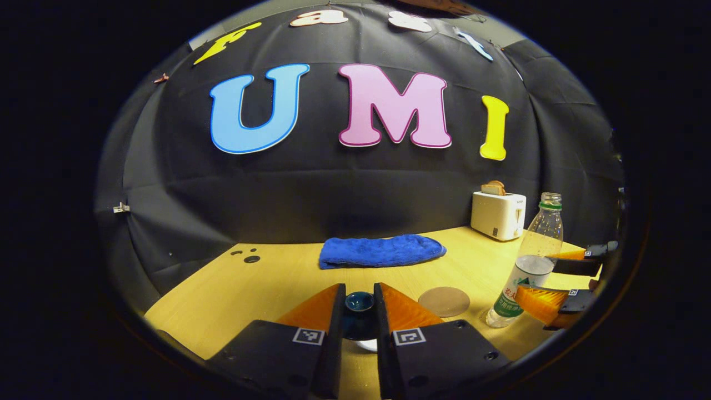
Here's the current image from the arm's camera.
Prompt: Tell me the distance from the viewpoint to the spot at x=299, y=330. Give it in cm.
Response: Looks like 6.4 cm.

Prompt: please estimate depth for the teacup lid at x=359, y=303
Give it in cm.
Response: I'd say 11.8 cm.

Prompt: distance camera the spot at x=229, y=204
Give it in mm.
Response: The depth is 480 mm.

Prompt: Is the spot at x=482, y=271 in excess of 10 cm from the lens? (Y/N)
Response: Y

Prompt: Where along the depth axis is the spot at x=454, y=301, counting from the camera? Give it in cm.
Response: Close to 24.4 cm.

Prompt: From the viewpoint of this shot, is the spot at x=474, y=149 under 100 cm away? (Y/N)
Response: Y

